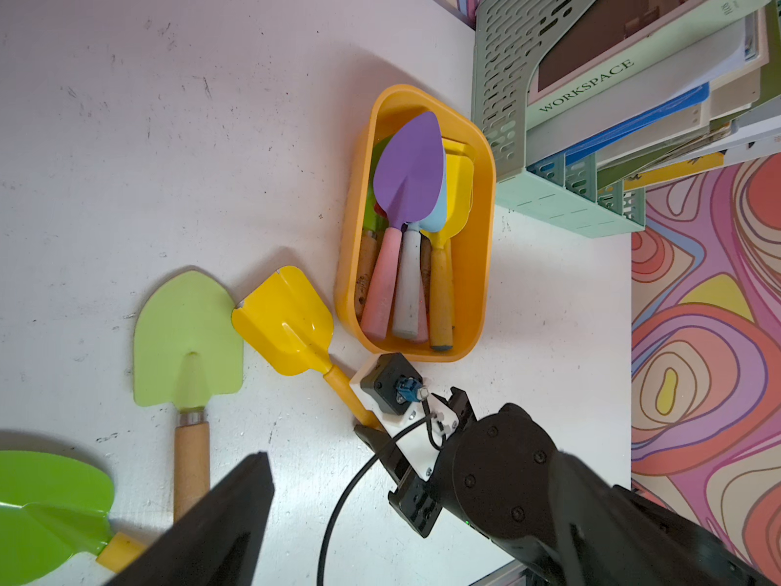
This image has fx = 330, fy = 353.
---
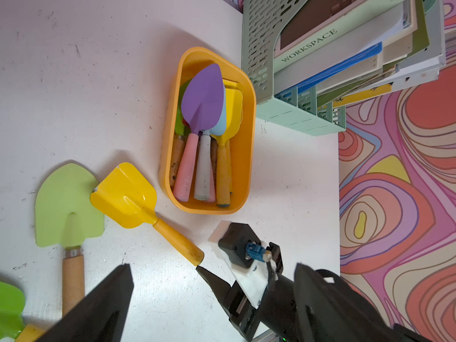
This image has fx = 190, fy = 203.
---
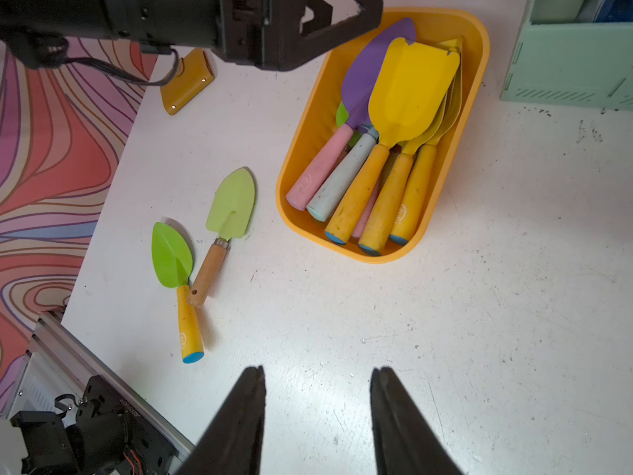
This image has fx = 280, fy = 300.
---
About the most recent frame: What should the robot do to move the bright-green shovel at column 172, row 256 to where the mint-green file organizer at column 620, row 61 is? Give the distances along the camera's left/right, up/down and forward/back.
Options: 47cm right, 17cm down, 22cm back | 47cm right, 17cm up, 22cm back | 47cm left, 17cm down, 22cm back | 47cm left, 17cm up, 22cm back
47cm right, 17cm up, 22cm back
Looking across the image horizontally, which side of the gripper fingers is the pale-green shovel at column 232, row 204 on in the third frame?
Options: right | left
left
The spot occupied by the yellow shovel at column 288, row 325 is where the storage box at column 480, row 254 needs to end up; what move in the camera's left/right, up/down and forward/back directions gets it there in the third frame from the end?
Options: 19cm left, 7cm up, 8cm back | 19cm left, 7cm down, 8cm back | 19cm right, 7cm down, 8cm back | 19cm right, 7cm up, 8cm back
19cm left, 7cm down, 8cm back
